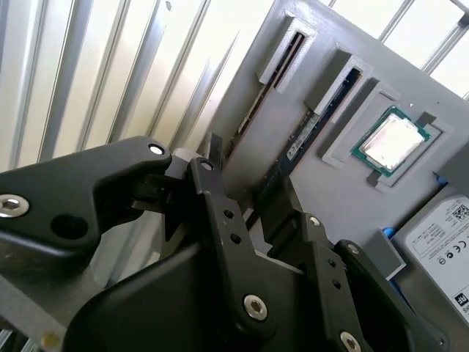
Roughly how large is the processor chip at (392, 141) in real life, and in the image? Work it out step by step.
True size ≈ 3.6 cm
Edge pixels: (371, 165), (411, 121)
Apparent size = √((411 - 371)² + (165 - 121)²) = 59 px
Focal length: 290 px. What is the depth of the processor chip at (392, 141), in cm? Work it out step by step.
Depth = focal length · true size / apparent size = 290 · 3.6 / 59 = 17.7 cm
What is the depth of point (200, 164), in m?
0.117
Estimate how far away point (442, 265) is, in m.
0.190
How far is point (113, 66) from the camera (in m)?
0.178
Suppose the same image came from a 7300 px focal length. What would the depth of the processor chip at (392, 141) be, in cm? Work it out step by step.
Depth = focal length · true size / apparent size = 7300 · 3.6 / 59 = 445.4 cm
